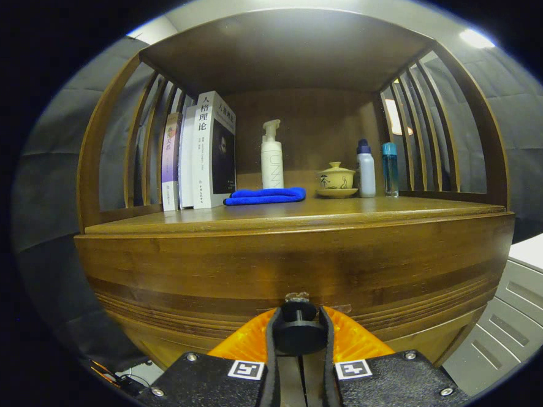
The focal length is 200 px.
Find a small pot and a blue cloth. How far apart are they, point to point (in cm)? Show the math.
Small pot: at (336, 176), depth: about 36.8 cm
Blue cloth: at (274, 195), depth: about 34.2 cm
Gap in the image plane: about 12.4 cm
Depth gap = 36.8 - 34.2 = 2.6 cm
Distance = sqrt(gap in the image plane^2 + depth gap^2) = sqrt(12.4^2 + 2.6^2) = 12.7 cm
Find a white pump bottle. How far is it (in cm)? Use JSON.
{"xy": [271, 146], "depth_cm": 36.4}
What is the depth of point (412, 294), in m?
0.141
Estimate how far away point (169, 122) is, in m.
0.290
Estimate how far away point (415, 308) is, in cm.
14.1
